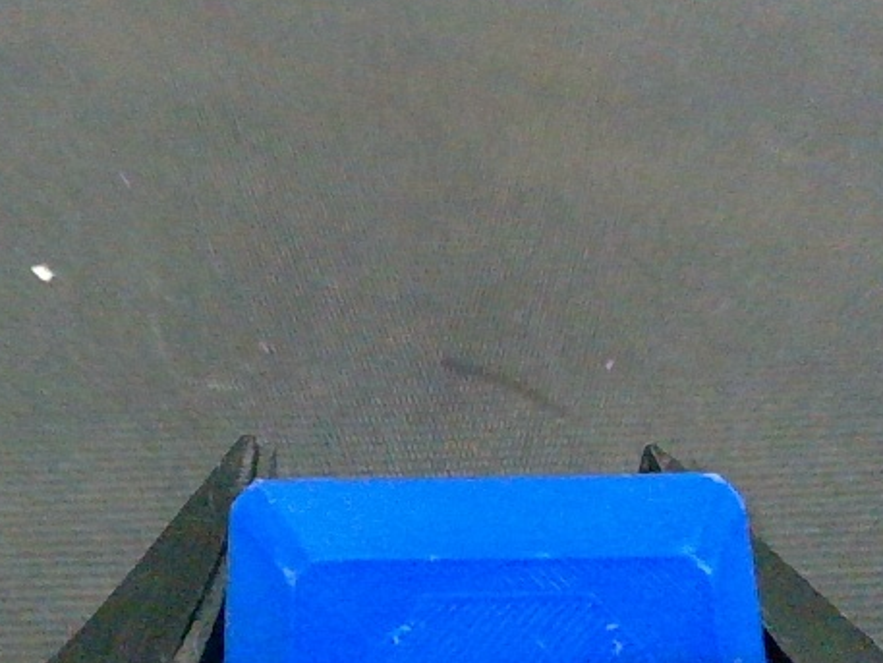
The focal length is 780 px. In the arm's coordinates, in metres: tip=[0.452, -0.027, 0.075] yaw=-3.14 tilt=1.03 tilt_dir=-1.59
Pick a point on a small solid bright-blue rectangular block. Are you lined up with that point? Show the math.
Small solid bright-blue rectangular block: pixel (389, 596)
Where the gripper would land if lowered vertically: (422, 554)
Offset right in the picture: about -0.009 m
Offset up in the picture: about -0.021 m
Picture right, in the arm's axes = (cos(yaw), sin(yaw)) = (cos(-3.14), sin(-3.14)) = (-1.000, -0.002)
Picture up, in the arm's axes = (-sin(yaw), cos(yaw)) = (0.002, -1.000)
Move = offset right * picture right + offset up * picture up = -0.009 * (-1.000, -0.002) + (-0.021) * (0.002, -1.000) = (0.009, 0.021) m
Goal = tip + move = (0.452, -0.027) + (0.009, 0.021) = (0.461, -0.006) m
Length of the move = sqrt(0.009^2 + 0.021^2) = 0.023 m
Lined up (within 0.02 m)? 0.023 >= 0.02, so no
